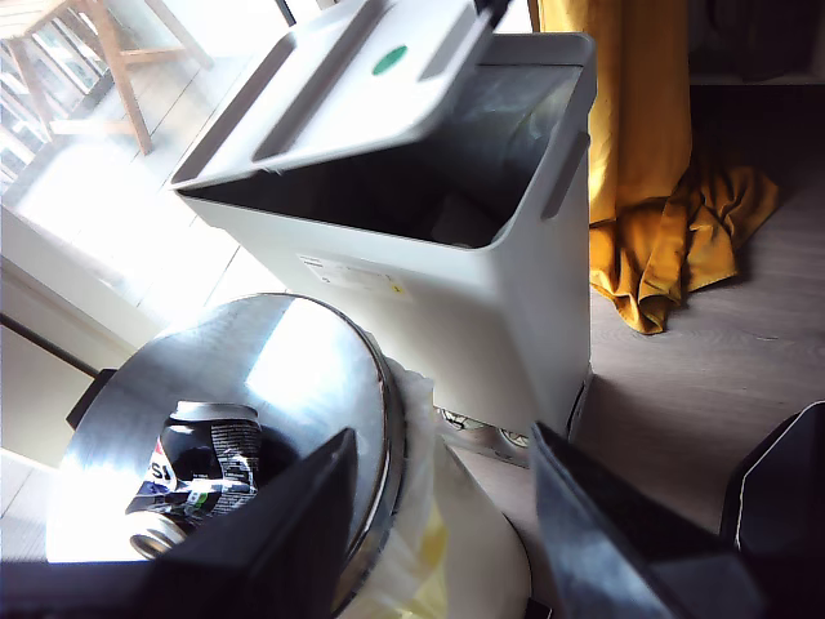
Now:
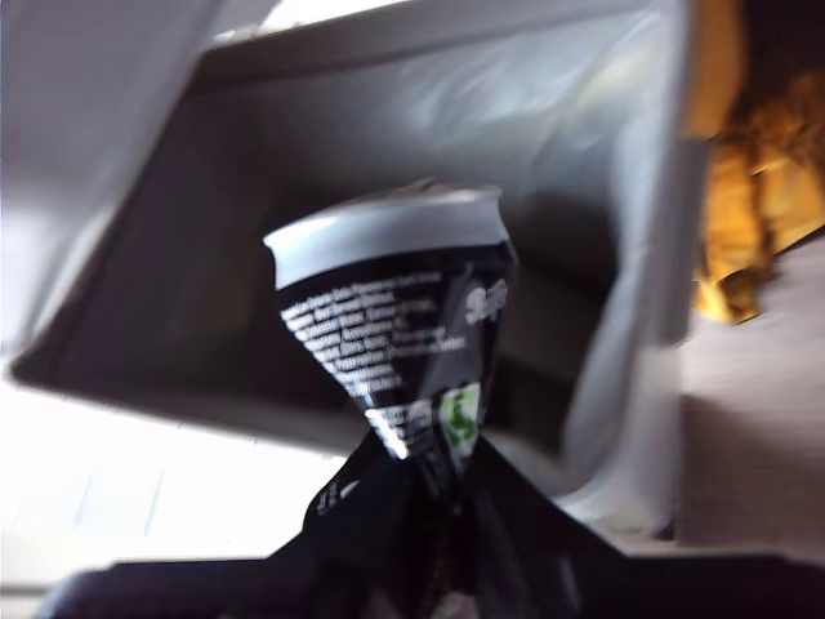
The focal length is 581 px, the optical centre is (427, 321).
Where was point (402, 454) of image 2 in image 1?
moved
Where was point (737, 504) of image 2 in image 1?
[610, 458]
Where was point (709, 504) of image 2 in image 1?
[590, 454]
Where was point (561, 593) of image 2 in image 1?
on the gripper
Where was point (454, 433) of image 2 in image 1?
moved
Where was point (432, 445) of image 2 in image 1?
moved
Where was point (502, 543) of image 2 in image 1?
on the gripper
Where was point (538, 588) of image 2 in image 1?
on the gripper
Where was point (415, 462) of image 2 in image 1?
on the gripper
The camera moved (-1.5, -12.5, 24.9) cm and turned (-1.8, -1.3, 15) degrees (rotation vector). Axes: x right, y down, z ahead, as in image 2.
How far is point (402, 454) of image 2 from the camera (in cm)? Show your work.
Same point in image 1: it moved, so can't triangulate
Estimated depth ≈ 12.0 cm
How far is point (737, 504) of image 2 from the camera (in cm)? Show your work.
Same point in image 1: (610, 458)
Lens distortion: small
Corrected for the turn = (610, 458) rotated by (1.8, 1.3, -15) degrees = (650, 386)
Shift in y = 386 - 504 = -118 px
Pixels from centre = 386 - 321 = 65 px
Depth = (focal length * move down - pixels from centre * move ahead) / shift = (581 * (-12.5) - 65 * 24.9) / (-118) = (-7262.5 - 1618.5) / (-118) = -8881 / (-118) = 75.3 cm
